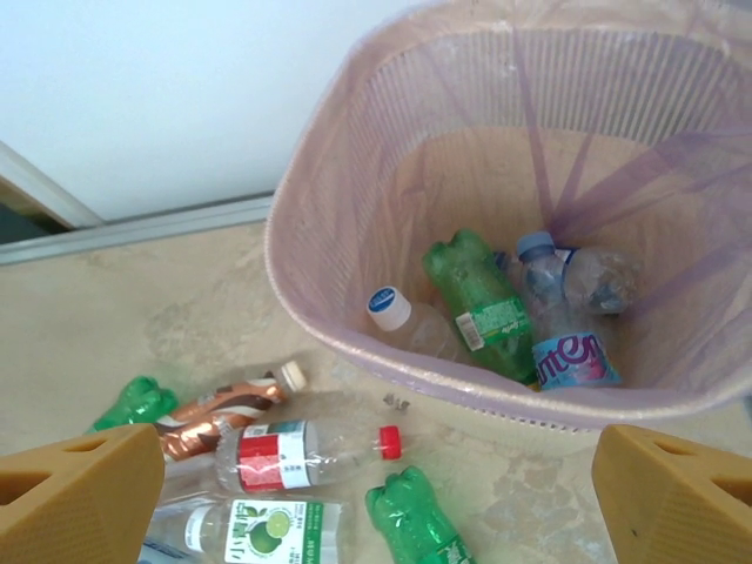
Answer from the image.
### What's the sideways correction so the jaws line up with the green bottle, in inches? Round it.
3 in to the right

### How far should the end effector advance along its axis to be level with the green bottle, in inches? Round it.
11 in

### Along the gripper's pointing direction, would the bin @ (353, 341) lie beyond a 7 in advance? True or false?
False

